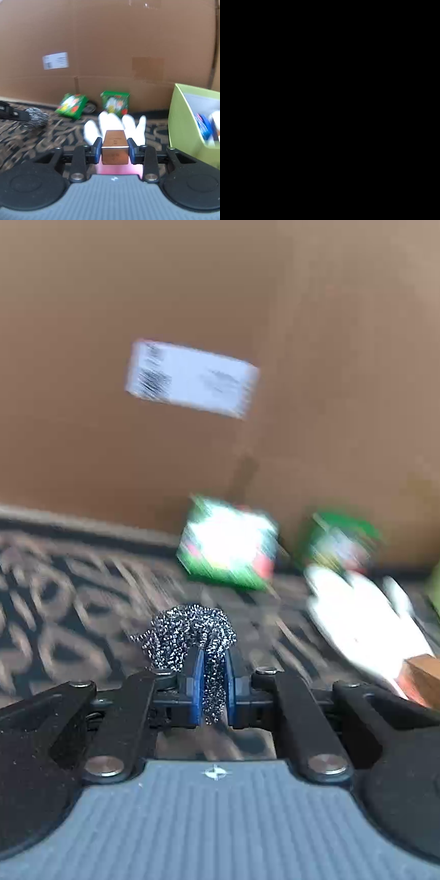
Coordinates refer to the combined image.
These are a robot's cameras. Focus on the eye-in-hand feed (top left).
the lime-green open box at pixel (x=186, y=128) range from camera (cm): 14.5
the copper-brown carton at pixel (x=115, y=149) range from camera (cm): 11.0
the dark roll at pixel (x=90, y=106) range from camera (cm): 31.6
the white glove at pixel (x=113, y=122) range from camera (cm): 25.9
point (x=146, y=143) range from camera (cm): 21.8
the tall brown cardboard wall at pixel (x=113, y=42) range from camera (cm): 24.0
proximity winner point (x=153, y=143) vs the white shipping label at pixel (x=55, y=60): point (x=153, y=143)
